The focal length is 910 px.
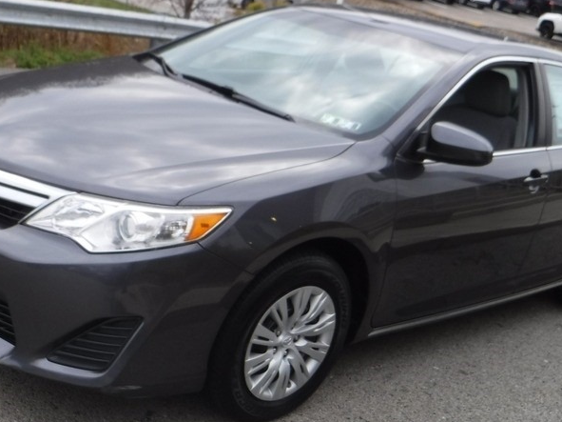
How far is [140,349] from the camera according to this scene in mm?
3273

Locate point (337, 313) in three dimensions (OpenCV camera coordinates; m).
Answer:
(0.24, 0.44, 3.91)

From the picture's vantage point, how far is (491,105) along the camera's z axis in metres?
4.78

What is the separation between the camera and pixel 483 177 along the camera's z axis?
176 inches

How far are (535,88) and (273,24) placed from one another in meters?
1.51

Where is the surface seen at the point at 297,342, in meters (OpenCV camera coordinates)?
(0.07, 0.54, 3.78)

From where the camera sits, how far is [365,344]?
487 cm

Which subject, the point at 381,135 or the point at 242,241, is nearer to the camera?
the point at 242,241

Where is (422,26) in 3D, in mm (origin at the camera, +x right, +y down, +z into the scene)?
(792, -1031, 5109)

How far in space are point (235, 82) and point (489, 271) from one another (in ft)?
5.38

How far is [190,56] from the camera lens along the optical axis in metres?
5.02

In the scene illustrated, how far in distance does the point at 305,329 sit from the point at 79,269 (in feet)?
3.46

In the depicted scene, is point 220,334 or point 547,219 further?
point 547,219

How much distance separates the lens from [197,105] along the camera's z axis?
4.23 m

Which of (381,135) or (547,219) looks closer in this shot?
(381,135)

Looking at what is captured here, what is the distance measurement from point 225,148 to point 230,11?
883 inches

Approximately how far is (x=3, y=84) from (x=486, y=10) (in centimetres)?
5615

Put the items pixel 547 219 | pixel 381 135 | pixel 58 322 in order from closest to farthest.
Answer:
pixel 58 322
pixel 381 135
pixel 547 219

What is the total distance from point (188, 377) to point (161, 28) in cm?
795

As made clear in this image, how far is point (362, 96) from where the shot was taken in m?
4.38

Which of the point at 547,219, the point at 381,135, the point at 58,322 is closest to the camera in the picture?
the point at 58,322

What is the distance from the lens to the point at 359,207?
3.83m

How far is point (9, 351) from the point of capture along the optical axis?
130 inches
